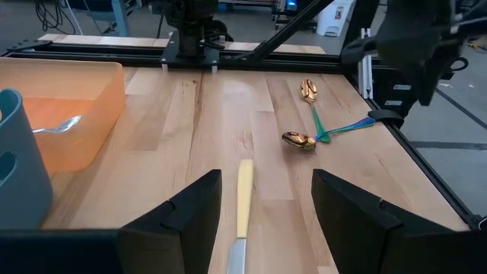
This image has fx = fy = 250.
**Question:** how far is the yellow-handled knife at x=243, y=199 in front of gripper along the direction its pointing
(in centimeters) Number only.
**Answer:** 15.0

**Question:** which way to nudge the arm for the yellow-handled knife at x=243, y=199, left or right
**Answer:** left

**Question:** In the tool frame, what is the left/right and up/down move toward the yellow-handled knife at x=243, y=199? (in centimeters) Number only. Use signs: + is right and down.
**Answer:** -1.3, 10.9

